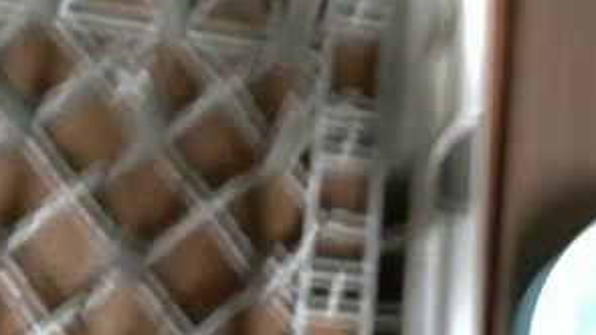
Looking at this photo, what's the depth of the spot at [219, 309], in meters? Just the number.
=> 0.279
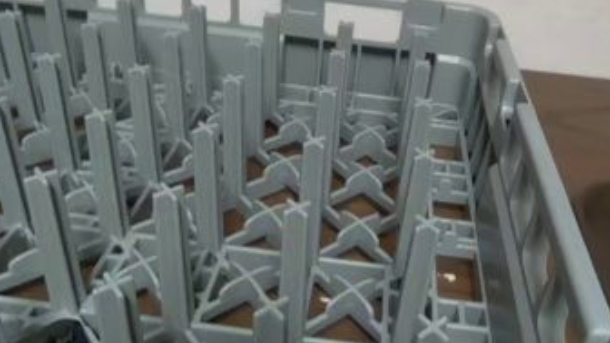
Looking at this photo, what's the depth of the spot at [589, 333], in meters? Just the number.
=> 0.184
